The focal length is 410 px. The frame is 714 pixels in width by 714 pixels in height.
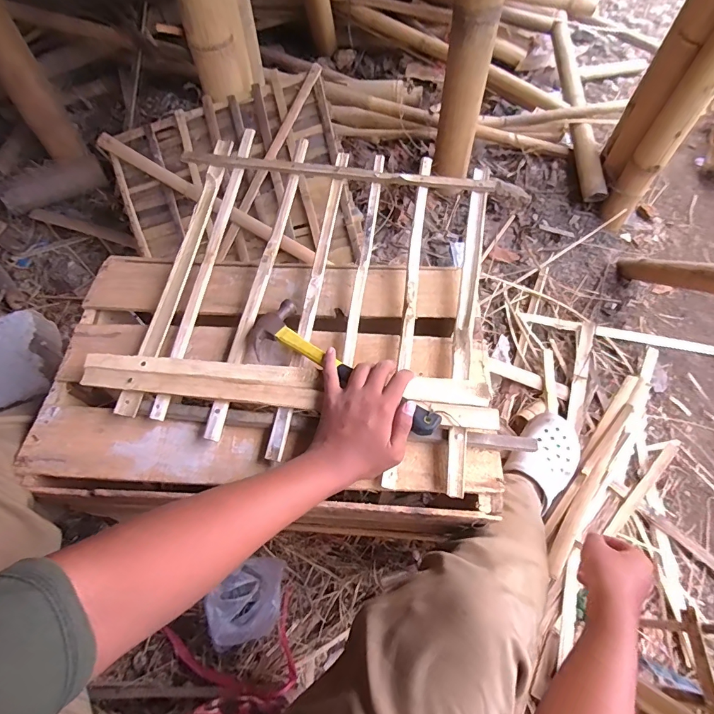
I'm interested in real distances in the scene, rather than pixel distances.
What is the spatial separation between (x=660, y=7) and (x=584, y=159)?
1558 millimetres

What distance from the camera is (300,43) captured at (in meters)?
1.576

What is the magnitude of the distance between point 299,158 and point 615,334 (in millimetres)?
830

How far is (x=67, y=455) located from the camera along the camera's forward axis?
500 mm

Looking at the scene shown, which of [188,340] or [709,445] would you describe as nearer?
[188,340]

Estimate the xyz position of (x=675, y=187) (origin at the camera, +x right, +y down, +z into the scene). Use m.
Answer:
(1.022, -0.546, 1.325)

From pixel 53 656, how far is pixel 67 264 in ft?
3.429

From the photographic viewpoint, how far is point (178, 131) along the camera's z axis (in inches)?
36.81

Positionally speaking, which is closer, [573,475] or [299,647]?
[299,647]

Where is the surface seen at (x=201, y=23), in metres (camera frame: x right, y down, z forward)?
(-0.296, -0.637, 0.786)

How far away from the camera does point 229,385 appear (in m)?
0.518

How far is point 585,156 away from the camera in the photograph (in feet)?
3.845

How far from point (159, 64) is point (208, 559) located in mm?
1272

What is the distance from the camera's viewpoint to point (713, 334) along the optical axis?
3.365ft

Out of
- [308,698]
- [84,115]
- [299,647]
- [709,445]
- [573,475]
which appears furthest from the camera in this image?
[84,115]

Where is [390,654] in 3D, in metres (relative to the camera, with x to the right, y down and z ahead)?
(0.028, 0.249, 0.346)

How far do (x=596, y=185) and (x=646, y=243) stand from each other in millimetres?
233

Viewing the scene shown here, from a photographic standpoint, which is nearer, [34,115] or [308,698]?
[308,698]

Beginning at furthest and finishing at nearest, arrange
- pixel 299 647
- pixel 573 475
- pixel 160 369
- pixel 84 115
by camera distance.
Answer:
pixel 84 115, pixel 573 475, pixel 299 647, pixel 160 369

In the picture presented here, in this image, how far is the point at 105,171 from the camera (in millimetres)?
1153

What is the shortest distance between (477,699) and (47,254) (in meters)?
1.272

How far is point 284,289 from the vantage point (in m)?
0.632

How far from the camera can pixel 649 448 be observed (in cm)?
85.5
